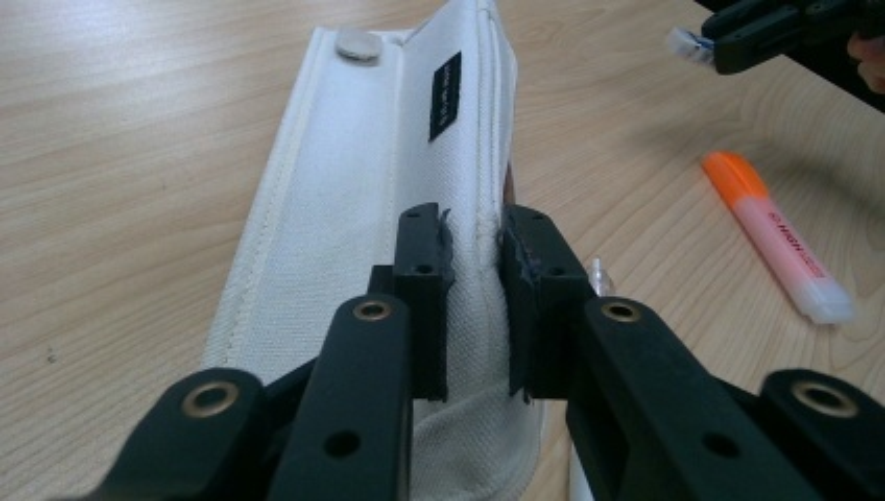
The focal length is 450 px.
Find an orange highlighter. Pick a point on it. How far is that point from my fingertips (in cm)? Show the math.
Where the fingertips would meet: at (481, 280), depth ≈ 11.4 cm
Orange highlighter: at (821, 299), depth ≈ 23.2 cm
Forward = object depth - fingertip depth = 23.2 - 11.4 = 11.8 cm
Right of the fingertips ≈ 18.6 cm
Down from the fingertips ≈ 1.8 cm
Straight-line distance = √(forward² + right² + down²) = √(11.8² + 18.6² + 1.8²) = 22.1 cm
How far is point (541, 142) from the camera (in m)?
0.277
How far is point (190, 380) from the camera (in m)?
0.061
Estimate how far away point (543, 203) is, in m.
0.245
